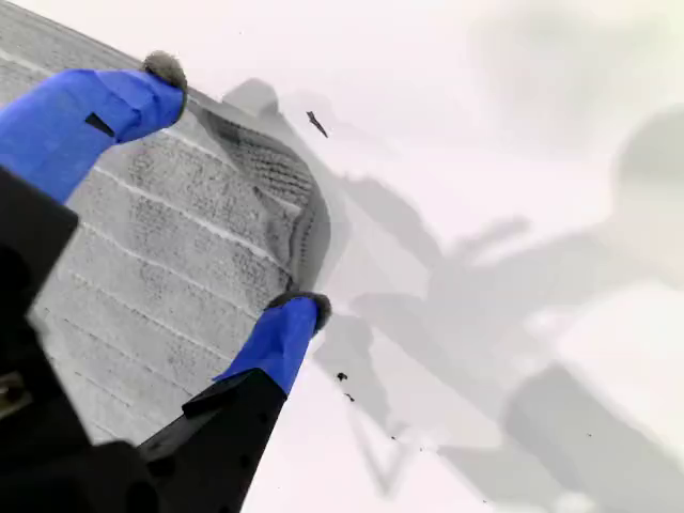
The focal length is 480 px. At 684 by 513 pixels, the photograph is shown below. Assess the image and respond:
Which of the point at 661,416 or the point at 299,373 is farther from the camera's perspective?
the point at 299,373

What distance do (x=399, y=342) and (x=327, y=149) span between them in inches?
2.30

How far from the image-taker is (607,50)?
3.87 inches

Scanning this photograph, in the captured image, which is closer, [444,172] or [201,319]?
[444,172]

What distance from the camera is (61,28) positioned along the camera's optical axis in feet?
0.461

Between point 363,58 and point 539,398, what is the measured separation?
10.0 centimetres

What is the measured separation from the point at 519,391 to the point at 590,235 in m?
0.048

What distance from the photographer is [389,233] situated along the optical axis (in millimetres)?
129

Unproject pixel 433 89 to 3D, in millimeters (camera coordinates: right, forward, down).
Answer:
(20, 112, -39)

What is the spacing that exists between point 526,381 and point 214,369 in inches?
3.89

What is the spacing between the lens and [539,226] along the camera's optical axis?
0.378 feet

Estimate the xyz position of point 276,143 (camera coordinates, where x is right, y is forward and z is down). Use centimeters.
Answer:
(-1.9, 13.0, -3.0)

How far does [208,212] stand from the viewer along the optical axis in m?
0.144

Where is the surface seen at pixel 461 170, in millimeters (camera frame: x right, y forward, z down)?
(28, 117, -21)

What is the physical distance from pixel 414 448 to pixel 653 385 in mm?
70

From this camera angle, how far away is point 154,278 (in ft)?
0.517

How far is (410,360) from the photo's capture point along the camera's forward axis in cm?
14.1

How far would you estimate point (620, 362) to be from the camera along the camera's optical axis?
0.397 ft

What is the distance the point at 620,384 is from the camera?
0.404ft

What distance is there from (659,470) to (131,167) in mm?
172
